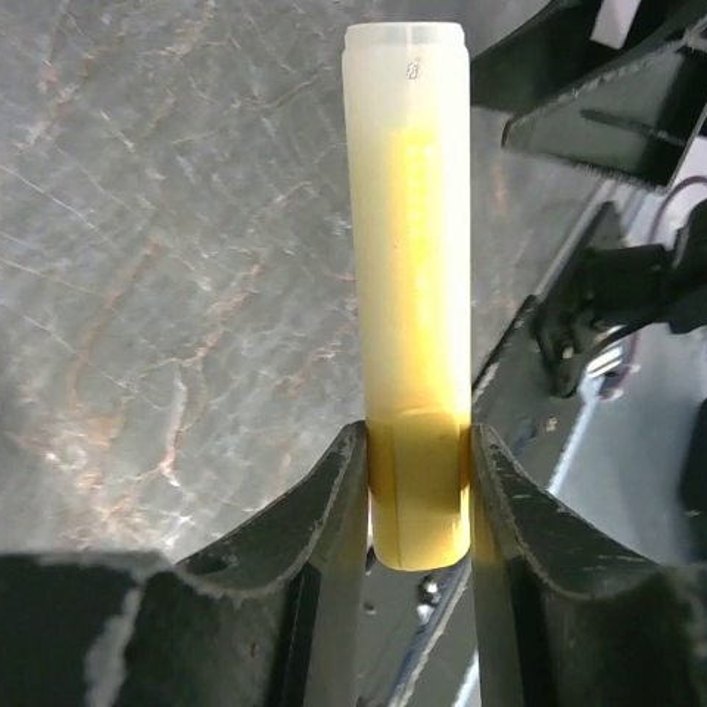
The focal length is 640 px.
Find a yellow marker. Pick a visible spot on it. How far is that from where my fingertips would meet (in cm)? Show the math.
Where the fingertips would meet: pixel (419, 435), depth: about 14.9 cm
Yellow marker: pixel (407, 62), depth: about 10.6 cm
Ahead = object depth - fingertip depth = 10.6 - 14.9 = -4.3 cm
Right of the fingertips: about -0.2 cm
Down from the fingertips: about -6.8 cm
Straight-line distance = sqrt(ahead^2 + right^2 + down^2) = sqrt((-4.3)^2 + (-0.2)^2 + (-6.8)^2) = 8.0 cm
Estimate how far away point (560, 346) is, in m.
0.474
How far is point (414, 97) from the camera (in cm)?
10.8
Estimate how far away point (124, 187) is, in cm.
21.7
